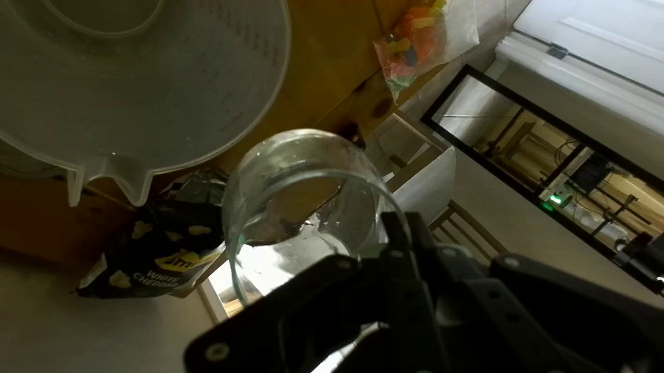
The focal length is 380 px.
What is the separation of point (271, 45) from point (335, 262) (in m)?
0.137

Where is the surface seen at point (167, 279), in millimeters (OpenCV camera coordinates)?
(-162, 88, 369)

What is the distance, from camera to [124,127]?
0.226 meters

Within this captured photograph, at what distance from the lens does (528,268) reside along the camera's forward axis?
0.383 ft

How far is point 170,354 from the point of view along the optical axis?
16.94 inches

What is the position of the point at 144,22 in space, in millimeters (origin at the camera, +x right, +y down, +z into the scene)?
(-131, -115, 263)

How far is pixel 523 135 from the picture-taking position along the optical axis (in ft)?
9.856

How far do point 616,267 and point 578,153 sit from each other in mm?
1020

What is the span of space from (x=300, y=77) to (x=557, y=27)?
1.979m

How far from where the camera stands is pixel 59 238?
0.352 m

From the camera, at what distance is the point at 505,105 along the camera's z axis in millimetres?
2655

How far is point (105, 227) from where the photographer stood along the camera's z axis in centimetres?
36.9

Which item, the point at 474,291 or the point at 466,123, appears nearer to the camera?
the point at 474,291

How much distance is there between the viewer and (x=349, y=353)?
8.8 cm

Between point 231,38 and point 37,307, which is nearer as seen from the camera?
point 231,38

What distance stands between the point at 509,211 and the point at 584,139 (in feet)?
1.622

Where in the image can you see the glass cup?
[305,147]

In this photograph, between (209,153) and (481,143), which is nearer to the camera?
(209,153)
